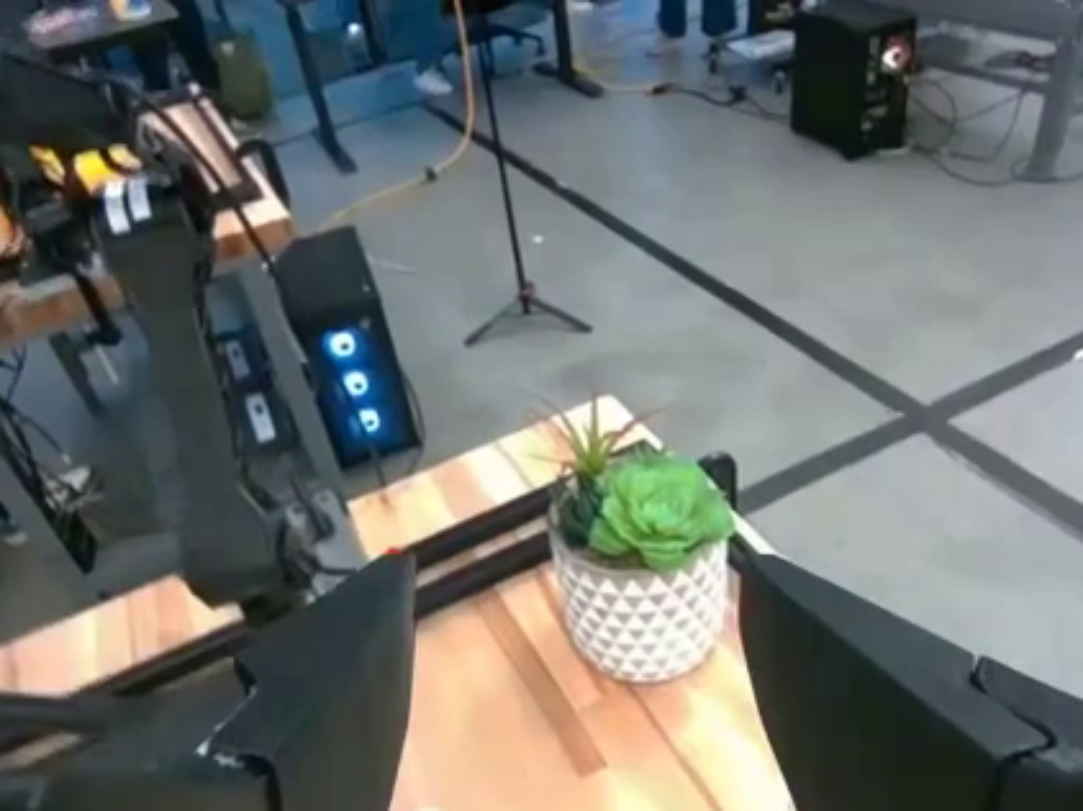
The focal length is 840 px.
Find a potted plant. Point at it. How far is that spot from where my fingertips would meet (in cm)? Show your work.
Where the fingertips would meet: pixel (599, 598), depth ≈ 10.9 cm
Potted plant: pixel (637, 512), depth ≈ 58.3 cm
Forward = object depth - fingertip depth = 58.3 - 10.9 = 47.4 cm
Right of the fingertips ≈ 7.3 cm
Down from the fingertips ≈ 2.1 cm
Total distance = sqrt(forward^2 + right^2 + down^2) = sqrt(47.4^2 + 7.3^2 + 2.1^2) = 48.0 cm
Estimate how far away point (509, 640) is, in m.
0.71
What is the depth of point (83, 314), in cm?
145.3
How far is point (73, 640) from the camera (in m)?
0.79
